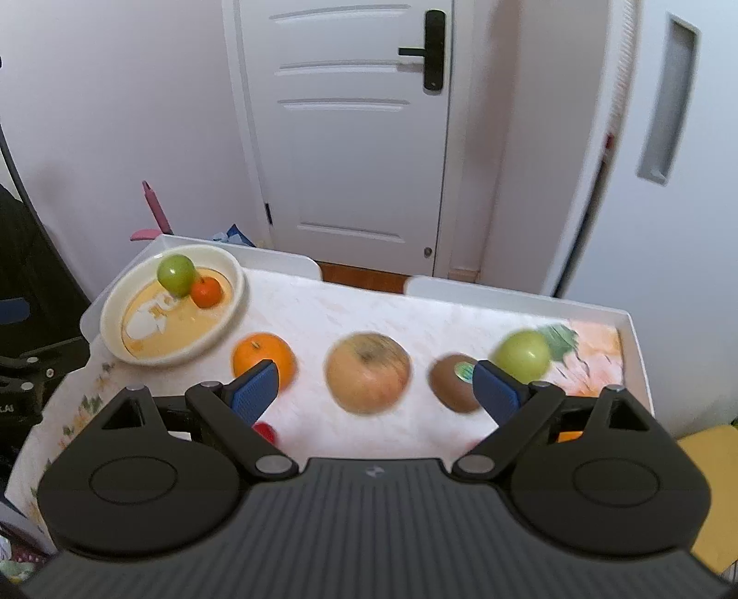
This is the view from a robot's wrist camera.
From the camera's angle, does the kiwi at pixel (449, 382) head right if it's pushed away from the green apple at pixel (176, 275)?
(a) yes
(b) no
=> (a)
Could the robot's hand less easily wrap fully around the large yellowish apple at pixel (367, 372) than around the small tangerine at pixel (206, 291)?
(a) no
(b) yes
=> (b)
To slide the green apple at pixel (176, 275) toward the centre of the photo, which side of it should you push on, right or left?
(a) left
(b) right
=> (a)
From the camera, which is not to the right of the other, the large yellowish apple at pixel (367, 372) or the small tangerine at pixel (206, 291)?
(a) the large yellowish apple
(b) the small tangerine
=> (b)
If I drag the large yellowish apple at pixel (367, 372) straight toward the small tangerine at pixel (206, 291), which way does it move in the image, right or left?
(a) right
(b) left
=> (b)
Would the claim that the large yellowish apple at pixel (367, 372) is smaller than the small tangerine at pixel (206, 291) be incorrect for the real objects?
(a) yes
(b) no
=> (a)
